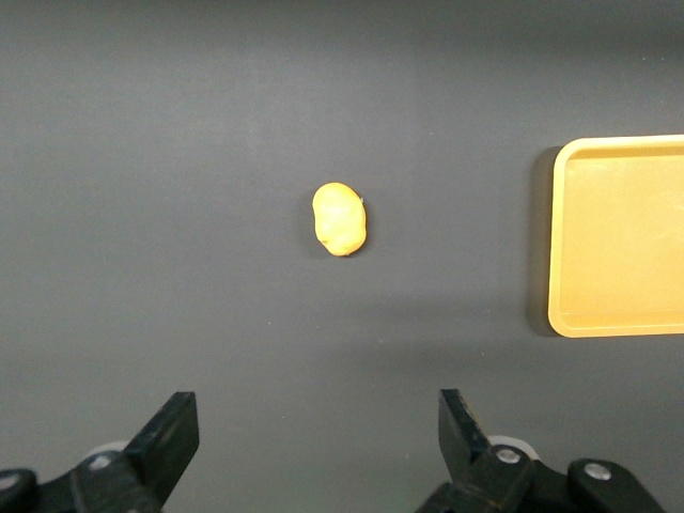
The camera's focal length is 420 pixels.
Input: How far does the spot at (315,480) lie from the point of view of this shot? No need to be exact. Reply in plain English.
Output: 62cm, roughly.
Input: Check whether the distance from the camera to the spot at (331,155) is below 25cm. Return a boolean.
Output: False
Input: distance the spot at (67,95) and the spot at (315,480)
No need to be exact. Reply in plain English.
Output: Around 64cm, point to point.
